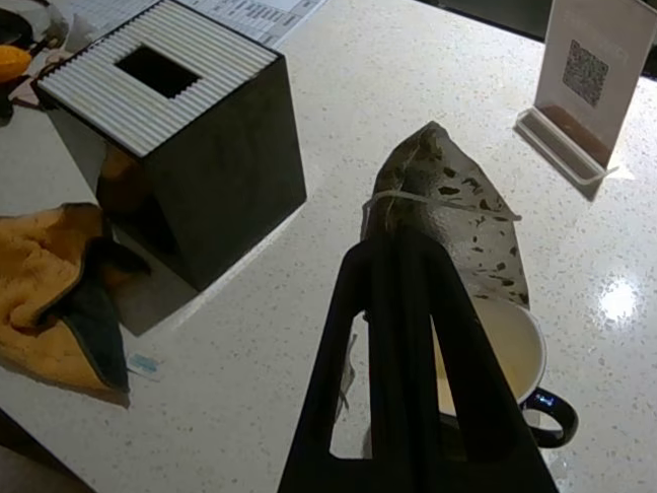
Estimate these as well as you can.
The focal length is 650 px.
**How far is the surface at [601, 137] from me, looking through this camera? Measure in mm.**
554 mm

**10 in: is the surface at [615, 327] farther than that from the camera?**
yes

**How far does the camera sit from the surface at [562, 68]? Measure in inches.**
22.3 in

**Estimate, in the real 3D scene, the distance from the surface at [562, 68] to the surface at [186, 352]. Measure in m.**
0.395 m

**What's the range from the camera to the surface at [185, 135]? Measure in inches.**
17.5 in

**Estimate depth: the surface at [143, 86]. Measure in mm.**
471 mm

